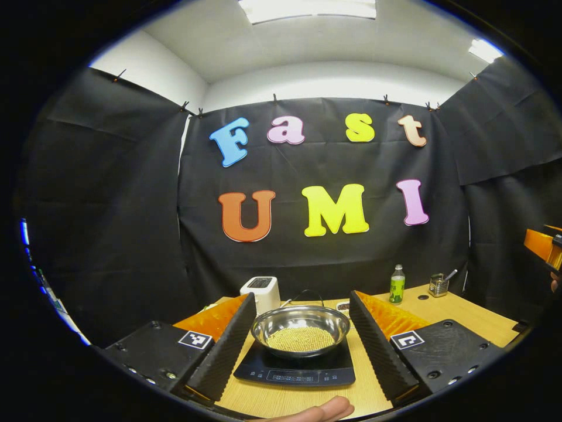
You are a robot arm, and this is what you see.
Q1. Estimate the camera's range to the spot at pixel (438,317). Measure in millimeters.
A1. approximately 365 millimeters

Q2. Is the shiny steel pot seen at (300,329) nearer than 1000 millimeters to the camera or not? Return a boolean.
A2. true

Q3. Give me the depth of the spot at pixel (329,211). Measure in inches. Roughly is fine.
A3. approximately 37 inches

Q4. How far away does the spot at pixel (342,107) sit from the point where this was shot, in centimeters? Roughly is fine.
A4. approximately 100 centimeters

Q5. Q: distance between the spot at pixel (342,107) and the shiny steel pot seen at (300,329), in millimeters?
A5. approximately 1331 millimeters

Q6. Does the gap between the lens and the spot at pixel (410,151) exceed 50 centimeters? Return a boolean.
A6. true

